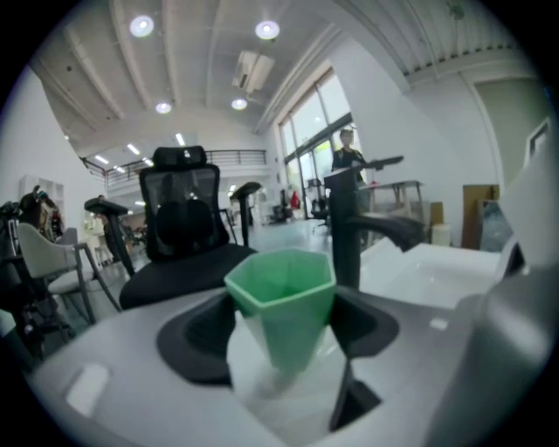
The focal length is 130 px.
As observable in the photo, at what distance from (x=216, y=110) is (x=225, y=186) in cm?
362.6

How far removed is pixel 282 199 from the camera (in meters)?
4.89

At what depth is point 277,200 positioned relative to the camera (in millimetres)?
5586

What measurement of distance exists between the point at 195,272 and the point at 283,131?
6.07m

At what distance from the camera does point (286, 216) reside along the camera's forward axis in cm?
512.1

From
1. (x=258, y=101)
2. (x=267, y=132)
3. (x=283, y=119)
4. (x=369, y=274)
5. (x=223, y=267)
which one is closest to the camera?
(x=369, y=274)

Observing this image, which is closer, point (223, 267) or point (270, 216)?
point (223, 267)

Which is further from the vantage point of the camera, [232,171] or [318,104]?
[232,171]

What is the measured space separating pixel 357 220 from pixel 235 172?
5.95 m

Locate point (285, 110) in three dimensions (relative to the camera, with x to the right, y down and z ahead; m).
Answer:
(0.183, -4.329, 4.136)

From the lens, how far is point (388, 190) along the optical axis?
5.955ft

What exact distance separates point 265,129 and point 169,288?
6.92 m

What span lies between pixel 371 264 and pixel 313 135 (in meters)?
4.43

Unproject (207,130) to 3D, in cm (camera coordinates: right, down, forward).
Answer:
(-316.6, -403.6, 459.5)

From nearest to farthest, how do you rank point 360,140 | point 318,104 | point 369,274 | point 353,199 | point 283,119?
point 353,199 → point 369,274 → point 360,140 → point 318,104 → point 283,119

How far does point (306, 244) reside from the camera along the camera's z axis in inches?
93.50

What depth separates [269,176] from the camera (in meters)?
6.00

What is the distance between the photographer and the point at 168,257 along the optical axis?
22.01 inches

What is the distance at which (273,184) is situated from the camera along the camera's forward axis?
5.76 m

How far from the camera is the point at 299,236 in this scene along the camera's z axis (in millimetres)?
2975

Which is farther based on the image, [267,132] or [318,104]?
[267,132]

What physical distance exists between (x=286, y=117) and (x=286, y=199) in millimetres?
3415

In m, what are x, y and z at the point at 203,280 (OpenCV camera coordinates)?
(-0.225, 0.168, 0.334)
